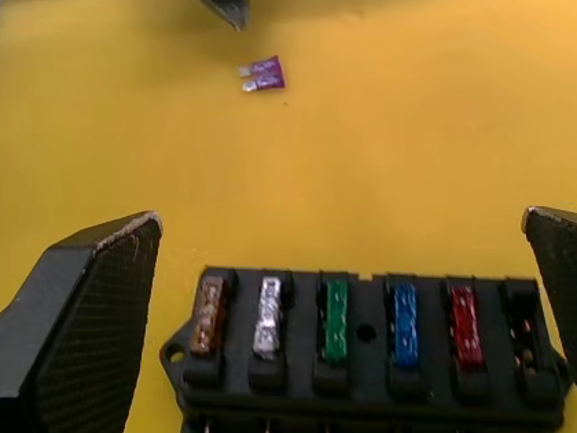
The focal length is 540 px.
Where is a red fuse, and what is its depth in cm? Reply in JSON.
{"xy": [465, 320], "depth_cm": 13.5}
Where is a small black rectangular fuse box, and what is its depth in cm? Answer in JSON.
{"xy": [337, 369], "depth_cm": 13.2}
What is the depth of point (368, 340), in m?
0.143
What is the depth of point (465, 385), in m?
0.127
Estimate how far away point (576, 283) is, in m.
0.087
